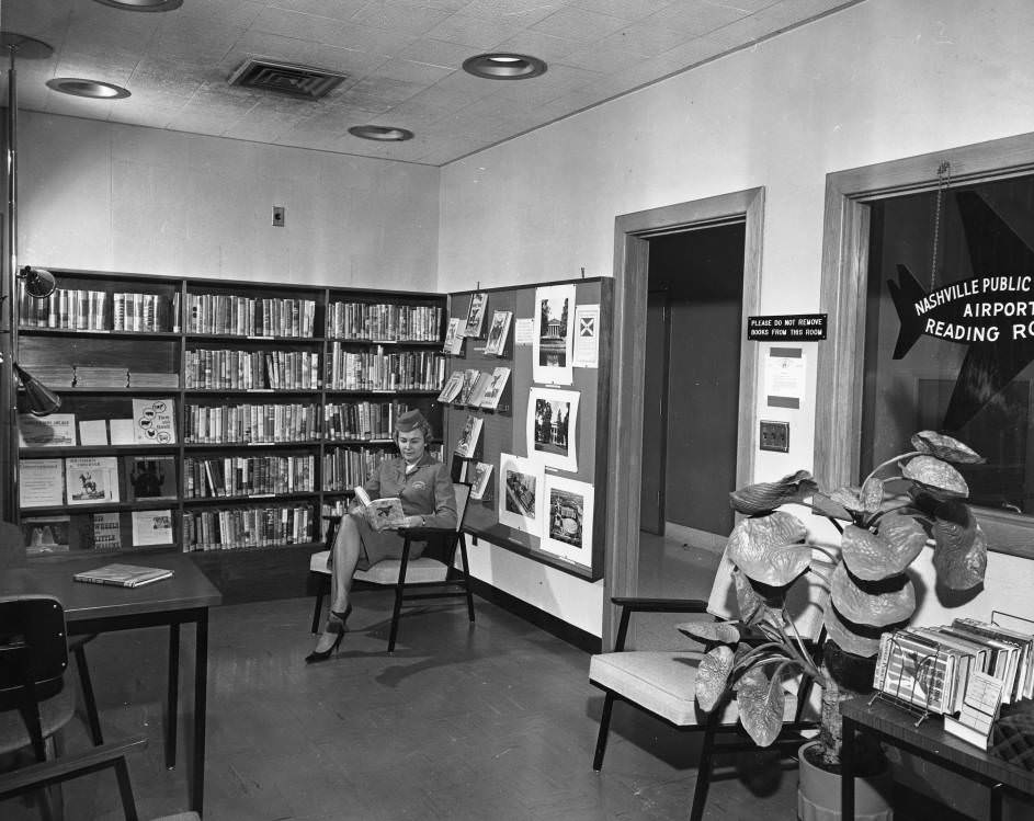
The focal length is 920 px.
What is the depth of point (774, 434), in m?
4.078
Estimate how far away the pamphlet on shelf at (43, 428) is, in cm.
593.8
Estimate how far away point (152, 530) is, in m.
6.254
